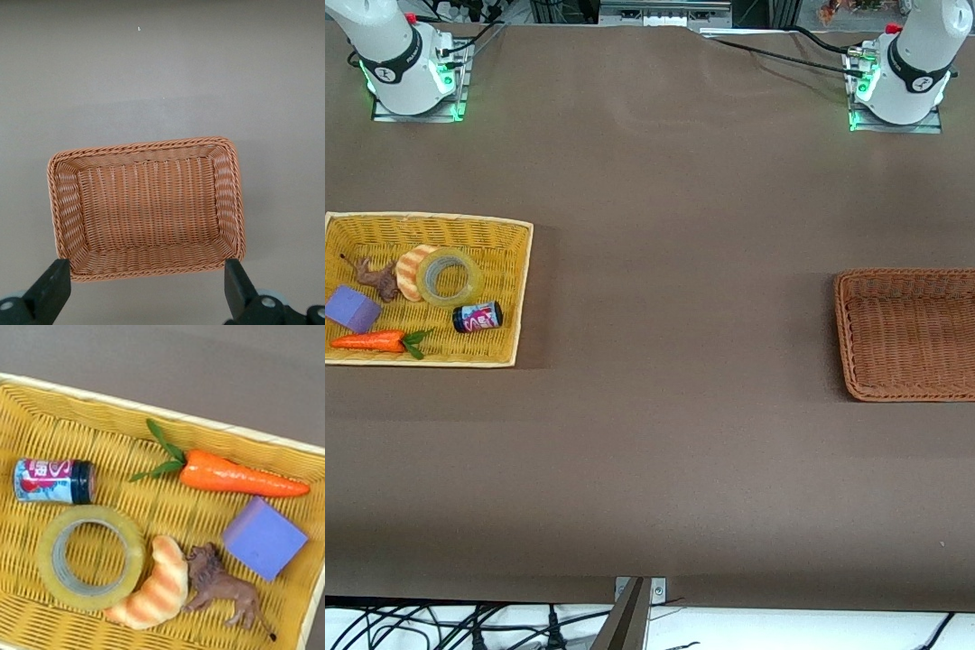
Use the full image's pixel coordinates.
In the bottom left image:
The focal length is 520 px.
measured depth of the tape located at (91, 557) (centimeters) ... 60.2
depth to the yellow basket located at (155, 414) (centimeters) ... 51.5
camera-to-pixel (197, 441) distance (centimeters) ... 54.5
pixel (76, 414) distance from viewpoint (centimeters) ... 55.7
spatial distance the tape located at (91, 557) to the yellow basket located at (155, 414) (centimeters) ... 19.2
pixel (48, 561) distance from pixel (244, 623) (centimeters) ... 22.9
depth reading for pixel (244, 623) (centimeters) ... 58.1
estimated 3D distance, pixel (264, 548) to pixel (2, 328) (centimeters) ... 37.3
